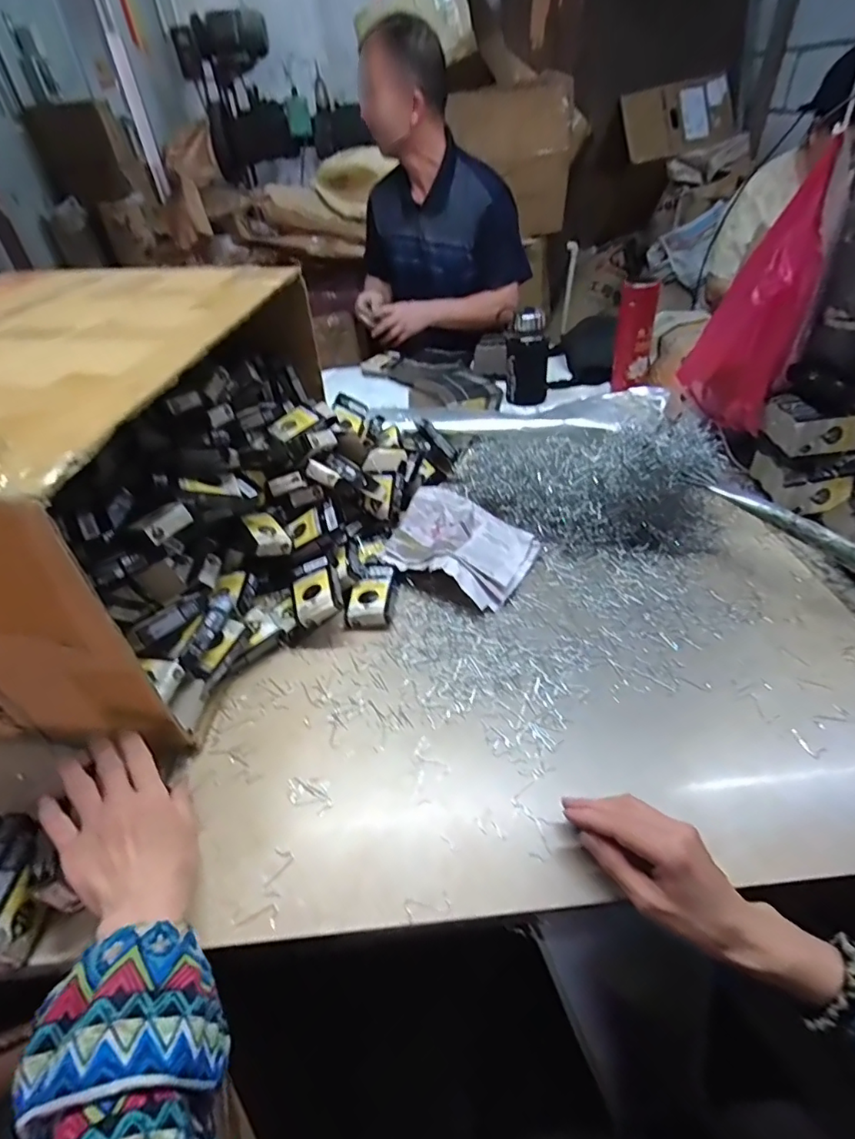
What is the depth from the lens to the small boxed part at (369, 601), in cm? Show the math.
Opposite edges: (369, 565), (369, 629)
True size across the view: about 8.1 cm
Size in the image = 629 - 565 = 64 px
Focal length: about 530 px
Depth = focal length * true size / size in the image = 530 * 8.1 / 64 = 67.1 cm
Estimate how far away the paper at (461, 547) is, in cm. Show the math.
Opposite edges: (401, 514), (521, 583)
True size across the view: about 18.4 cm
Size in the image = sqrt((521 - 401)^2 + (583 - 514)^2) = 138 px
Depth = focal length * true size / size in the image = 530 * 18.4 / 138 = 70.7 cm
